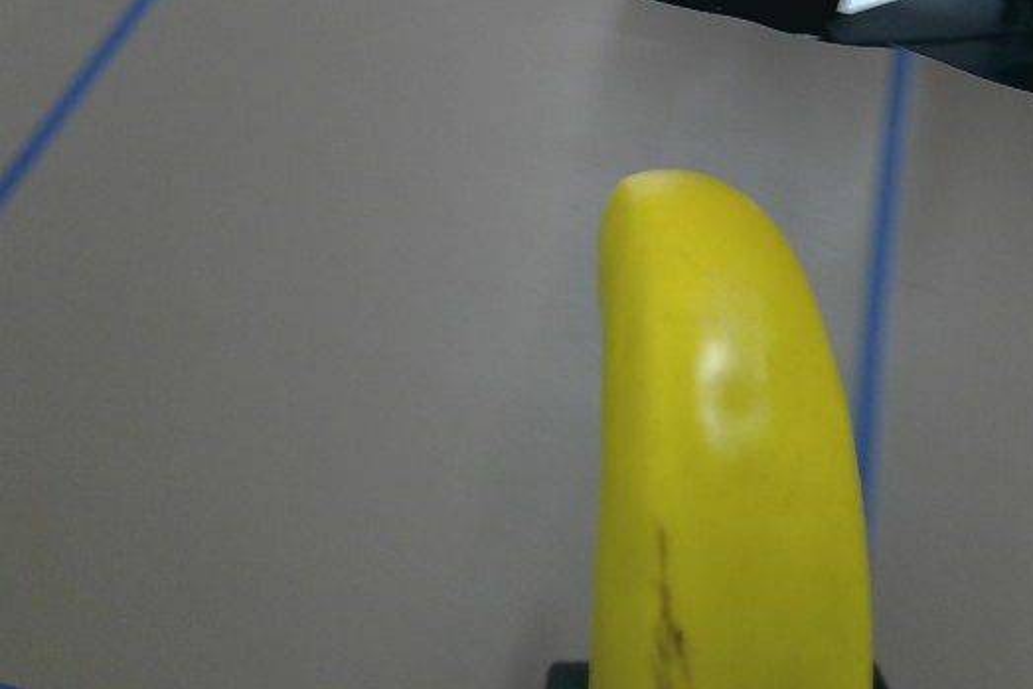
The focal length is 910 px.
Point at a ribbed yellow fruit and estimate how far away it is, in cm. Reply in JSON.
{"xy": [704, 620], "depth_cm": 12.0}
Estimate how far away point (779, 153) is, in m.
0.46
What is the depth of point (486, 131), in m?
0.46
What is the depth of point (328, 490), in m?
0.36
